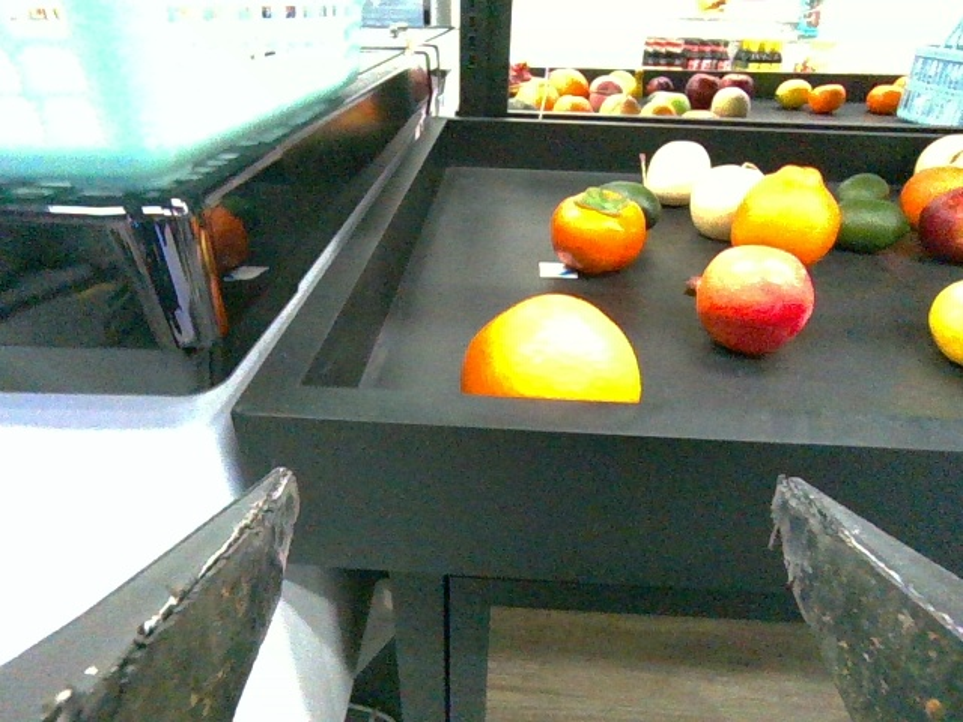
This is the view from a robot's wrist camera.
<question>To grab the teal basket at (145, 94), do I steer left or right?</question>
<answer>left</answer>
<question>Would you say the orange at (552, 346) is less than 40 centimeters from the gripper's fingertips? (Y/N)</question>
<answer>Y</answer>
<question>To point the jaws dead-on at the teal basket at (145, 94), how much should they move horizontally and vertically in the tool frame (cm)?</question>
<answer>12 centimeters to the left, then 5 centimeters up</answer>
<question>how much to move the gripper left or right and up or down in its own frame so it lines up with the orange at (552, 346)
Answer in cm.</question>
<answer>3 centimeters to the right, then 6 centimeters down</answer>
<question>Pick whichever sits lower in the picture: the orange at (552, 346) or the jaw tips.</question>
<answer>the jaw tips</answer>
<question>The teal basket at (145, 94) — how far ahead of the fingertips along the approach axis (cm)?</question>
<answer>~14 centimeters</answer>
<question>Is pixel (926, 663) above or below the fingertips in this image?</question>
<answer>below</answer>
